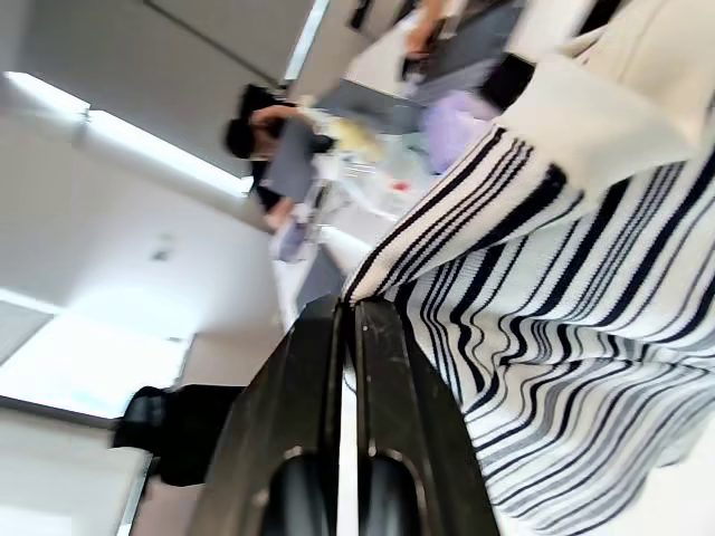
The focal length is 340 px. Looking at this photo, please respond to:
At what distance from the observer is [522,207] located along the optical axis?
86 mm

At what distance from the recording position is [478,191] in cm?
8.7

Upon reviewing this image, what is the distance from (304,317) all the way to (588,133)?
0.295 ft

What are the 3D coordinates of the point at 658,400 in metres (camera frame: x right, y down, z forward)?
(0.140, 0.054, 0.159)

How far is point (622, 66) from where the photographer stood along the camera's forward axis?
0.360ft

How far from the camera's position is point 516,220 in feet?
0.29

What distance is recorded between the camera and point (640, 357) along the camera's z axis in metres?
0.14

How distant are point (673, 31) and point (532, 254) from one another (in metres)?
0.08

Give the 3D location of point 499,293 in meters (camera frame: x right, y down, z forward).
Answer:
(0.046, 0.002, 0.113)

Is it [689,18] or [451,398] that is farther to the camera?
[689,18]

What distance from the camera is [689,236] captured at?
0.361 ft

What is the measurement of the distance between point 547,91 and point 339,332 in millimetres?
93

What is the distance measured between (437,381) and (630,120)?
0.09 meters

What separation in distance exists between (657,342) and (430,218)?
0.12 metres

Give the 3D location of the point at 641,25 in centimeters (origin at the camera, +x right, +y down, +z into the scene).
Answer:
(9.2, -8.6, 10.8)

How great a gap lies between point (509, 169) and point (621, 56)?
7.1cm

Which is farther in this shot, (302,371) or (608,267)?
(608,267)

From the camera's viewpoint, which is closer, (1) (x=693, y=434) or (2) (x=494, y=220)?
(2) (x=494, y=220)

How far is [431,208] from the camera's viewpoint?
0.09 metres

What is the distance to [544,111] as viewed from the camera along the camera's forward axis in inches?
3.76

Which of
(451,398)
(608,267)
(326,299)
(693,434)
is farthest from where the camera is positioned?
(693,434)

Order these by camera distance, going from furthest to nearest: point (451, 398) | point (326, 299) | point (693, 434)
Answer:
point (693, 434) > point (326, 299) > point (451, 398)

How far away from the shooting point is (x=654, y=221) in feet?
0.36
